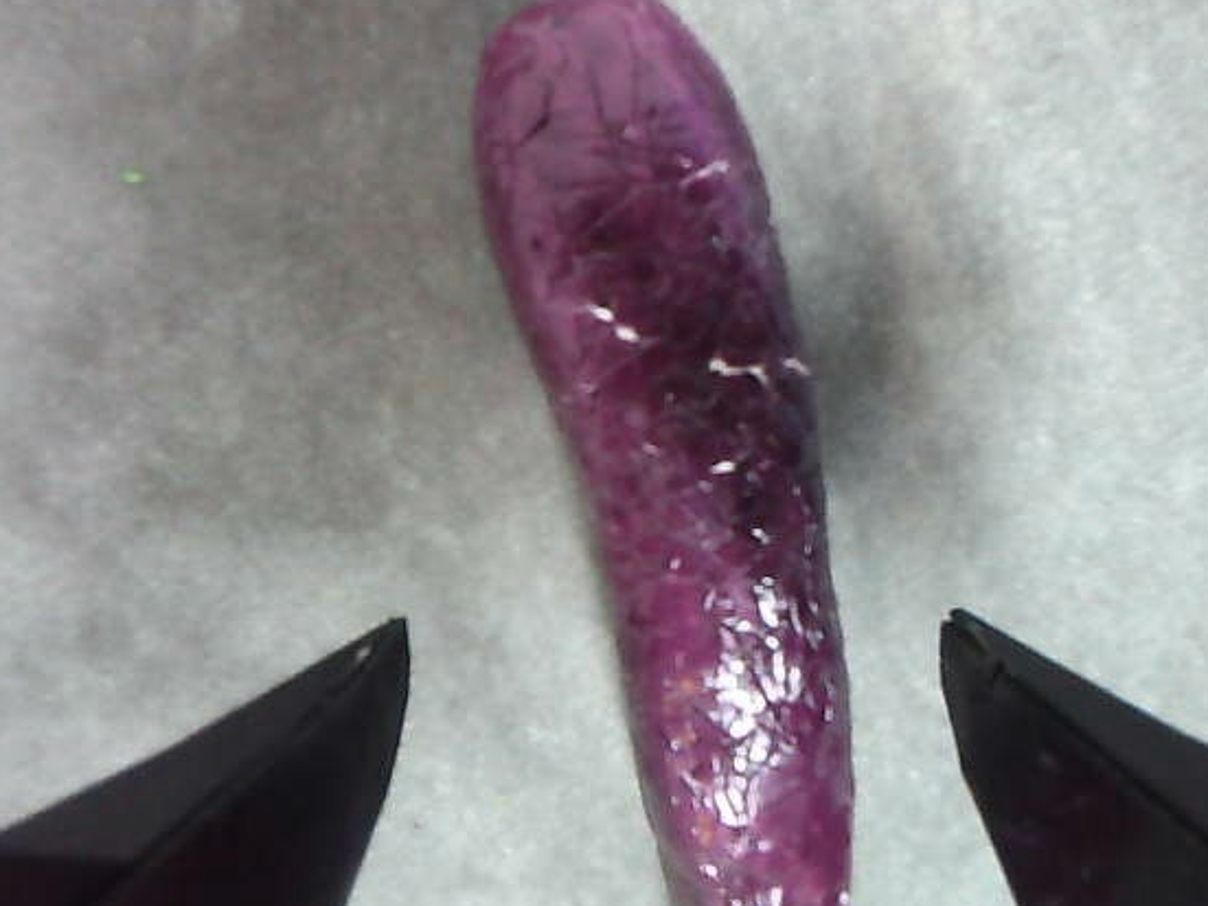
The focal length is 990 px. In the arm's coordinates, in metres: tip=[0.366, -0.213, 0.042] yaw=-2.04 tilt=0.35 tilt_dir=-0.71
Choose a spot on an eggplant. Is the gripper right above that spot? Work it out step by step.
Eggplant: pixel (696, 510)
Spot straight below the gripper: (675, 647)
Gap right in the image ≈ 0.003 m
Gap up in the image ≈ 0.019 m
Image right, in the arm's axes = (cos(yaw), sin(yaw)) = (cos(-2.04), sin(-2.04)) = (-0.452, -0.892)
Image up, in the arm's axes = (-sin(yaw), cos(yaw)) = (0.892, -0.452)
Move = gap right × image right + gap up × image up = 0.003 × (-0.452, -0.892) + 0.019 × (0.892, -0.452) = (0.016, -0.011) m
Target = tip + move = (0.366, -0.213) + (0.016, -0.011) = (0.382, -0.224) m
Length of the move = √(0.016² + (-0.011)²) = 0.019 m
Lined up (within 0.02 m)? 0.019 < 0.02, so yes
